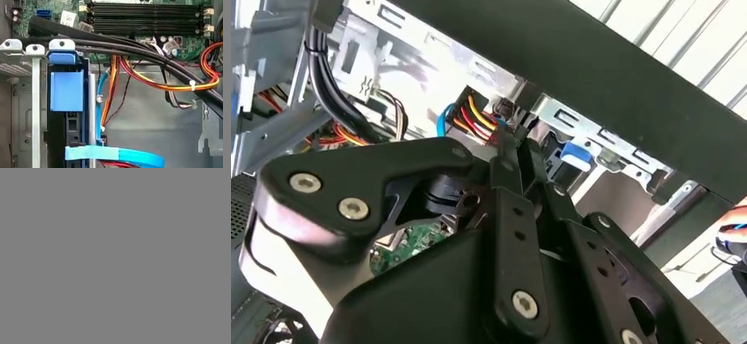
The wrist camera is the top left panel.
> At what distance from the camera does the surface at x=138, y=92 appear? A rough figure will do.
~34 cm
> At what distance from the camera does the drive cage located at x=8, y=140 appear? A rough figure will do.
~30 cm
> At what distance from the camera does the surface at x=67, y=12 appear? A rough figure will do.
~25 cm
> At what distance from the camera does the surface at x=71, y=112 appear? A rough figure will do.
~18 cm
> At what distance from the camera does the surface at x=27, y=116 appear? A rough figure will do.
~33 cm
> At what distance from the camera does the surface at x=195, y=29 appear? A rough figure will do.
~33 cm
